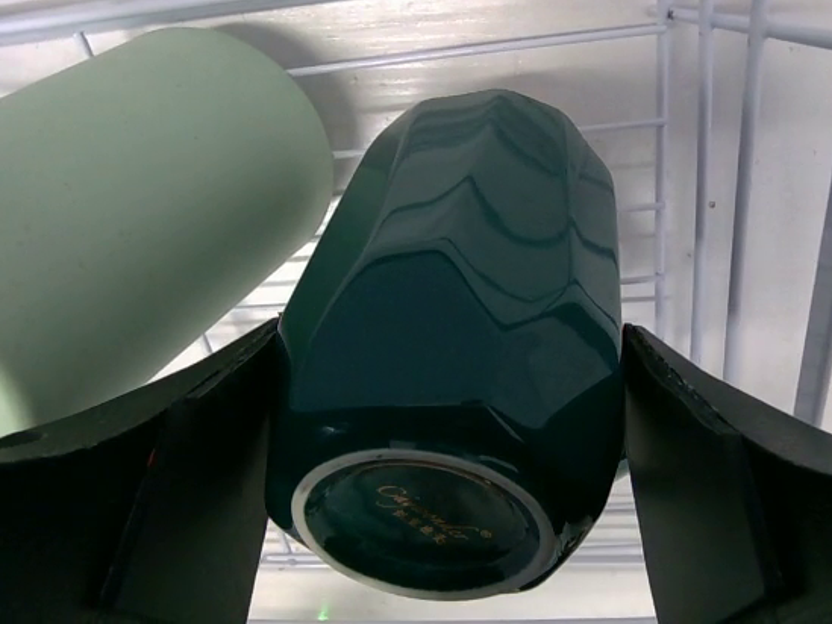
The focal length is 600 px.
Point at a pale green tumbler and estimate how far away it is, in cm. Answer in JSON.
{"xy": [137, 215], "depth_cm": 12.2}
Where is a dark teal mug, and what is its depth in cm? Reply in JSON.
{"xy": [455, 321], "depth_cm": 9.8}
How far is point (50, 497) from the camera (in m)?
0.063
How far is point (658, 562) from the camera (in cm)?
11.5
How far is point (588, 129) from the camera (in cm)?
21.9
